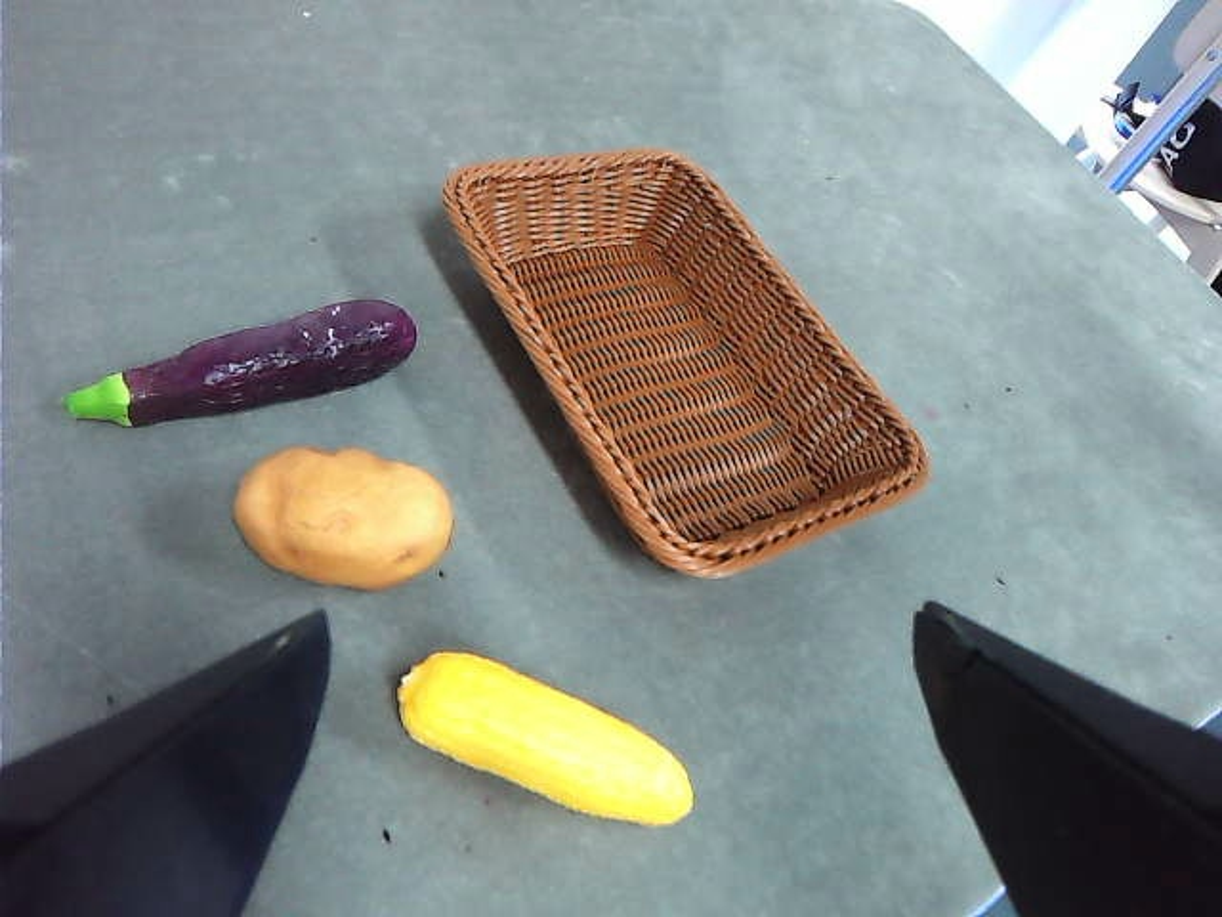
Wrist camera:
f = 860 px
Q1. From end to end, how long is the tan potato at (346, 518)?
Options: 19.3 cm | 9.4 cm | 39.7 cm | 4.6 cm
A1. 9.4 cm

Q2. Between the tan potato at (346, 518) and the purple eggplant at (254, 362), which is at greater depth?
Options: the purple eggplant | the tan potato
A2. the purple eggplant

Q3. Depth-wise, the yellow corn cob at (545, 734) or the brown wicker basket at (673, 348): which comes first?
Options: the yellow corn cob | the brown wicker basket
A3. the yellow corn cob

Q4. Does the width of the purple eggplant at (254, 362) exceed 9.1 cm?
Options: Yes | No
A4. No

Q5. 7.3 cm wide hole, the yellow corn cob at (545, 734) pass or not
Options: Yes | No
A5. Yes

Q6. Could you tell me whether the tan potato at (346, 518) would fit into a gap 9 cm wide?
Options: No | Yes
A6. Yes

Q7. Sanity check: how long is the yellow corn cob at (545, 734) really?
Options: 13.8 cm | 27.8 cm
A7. 13.8 cm

